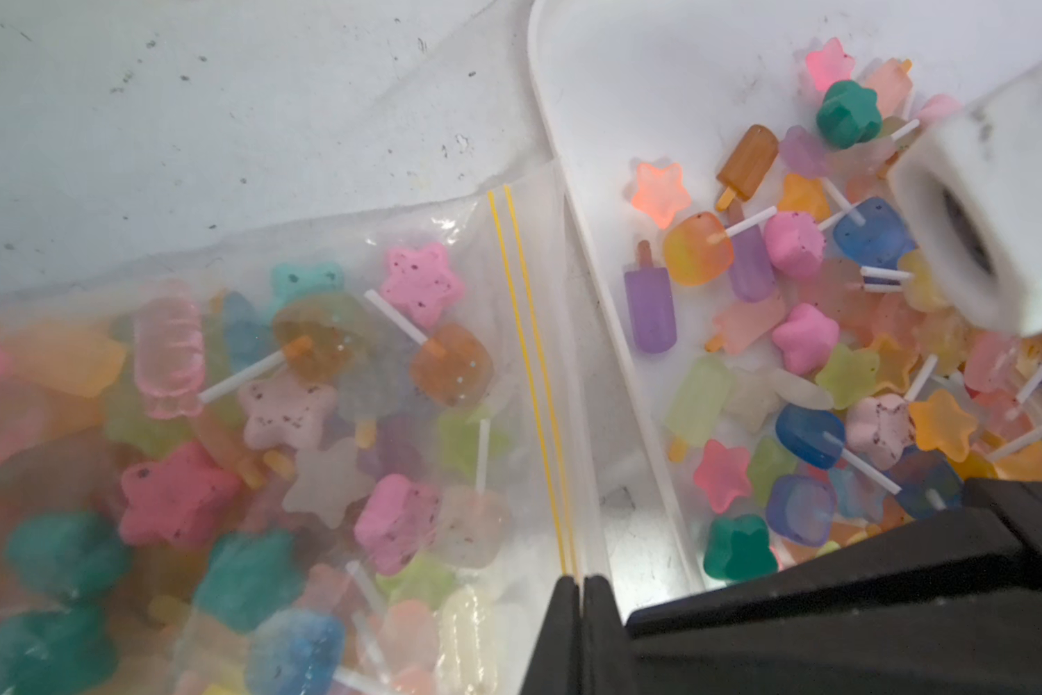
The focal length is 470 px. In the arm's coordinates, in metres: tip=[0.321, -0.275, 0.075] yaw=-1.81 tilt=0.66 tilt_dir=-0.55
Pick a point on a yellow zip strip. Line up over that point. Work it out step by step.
Yellow zip strip: at (553, 522)
Spot straight below the gripper: (549, 538)
Gap right in the picture ~ 0.001 m
Gap up in the picture ~ 0.004 m
Picture right, in the arm's axes = (cos(yaw), sin(yaw)) = (cos(-1.81), sin(-1.81)) = (-0.237, -0.972)
Picture up, in the arm's axes = (-sin(yaw), cos(yaw)) = (0.972, -0.237)
Move = gap right * picture right + gap up * picture up = 0.001 * (-0.237, -0.972) + 0.004 * (0.972, -0.237) = (0.004, -0.002) m
Goal = tip + move = (0.321, -0.275) + (0.004, -0.002) = (0.325, -0.277) m
Length of the move = sqrt(0.004**2 + (-0.002)**2) = 0.004 m
Lined up before the move (within 0.02 m)? 0.004 < 0.02, so yes
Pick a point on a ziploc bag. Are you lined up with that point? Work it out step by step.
Ziploc bag: at (267, 502)
Spot straight below the gripper: (549, 538)
Gap right in the picture ~ -0.074 m
Gap up in the picture ~ 0.016 m
Picture right, in the arm's axes = (cos(yaw), sin(yaw)) = (cos(-1.81), sin(-1.81)) = (-0.237, -0.972)
Picture up, in the arm's axes = (-sin(yaw), cos(yaw)) = (0.972, -0.237)
Move = gap right * picture right + gap up * picture up = -0.074 * (-0.237, -0.972) + 0.016 * (0.972, -0.237) = (0.033, 0.068) m
Goal = tip + move = (0.321, -0.275) + (0.033, 0.068) = (0.354, -0.207) m
Length of the move = sqrt(0.033**2 + 0.068**2) = 0.076 m
Lined up (within 0.02 m)? 0.076 >= 0.02, so no
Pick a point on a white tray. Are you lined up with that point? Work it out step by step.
White tray: at (674, 36)
Spot straight below the gripper: (549, 538)
Gap right in the picture ~ 0.044 m
Gap up in the picture ~ 0.164 m
Picture right, in the arm's axes = (cos(yaw), sin(yaw)) = (cos(-1.81), sin(-1.81)) = (-0.237, -0.972)
Picture up, in the arm's axes = (-sin(yaw), cos(yaw)) = (0.972, -0.237)
Move = gap right * picture right + gap up * picture up = 0.044 * (-0.237, -0.972) + 0.164 * (0.972, -0.237) = (0.149, -0.082) m
Goal = tip + move = (0.321, -0.275) + (0.149, -0.082) = (0.470, -0.357) m
Length of the move = sqrt(0.149**2 + (-0.082)**2) = 0.170 m
Lined up (within 0.02 m)? 0.170 >= 0.02, so no
